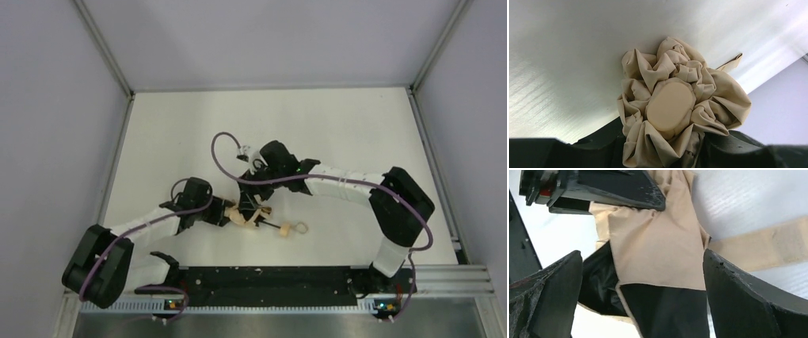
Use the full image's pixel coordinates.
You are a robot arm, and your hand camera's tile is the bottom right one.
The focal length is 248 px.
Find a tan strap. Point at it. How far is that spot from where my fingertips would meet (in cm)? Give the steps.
Where the fingertips would meet: at (643, 257), depth: about 14.9 cm
Tan strap: at (776, 241), depth: about 18.8 cm
Ahead = object depth - fingertip depth = 18.8 - 14.9 = 3.9 cm
Right of the fingertips: about 10.1 cm
Down from the fingertips: about -0.6 cm
Straight-line distance = sqrt(ahead^2 + right^2 + down^2) = sqrt(3.9^2 + 10.1^2 + (-0.6)^2) = 10.8 cm
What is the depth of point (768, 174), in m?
0.187
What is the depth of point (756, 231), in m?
0.194
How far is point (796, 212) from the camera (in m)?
0.181
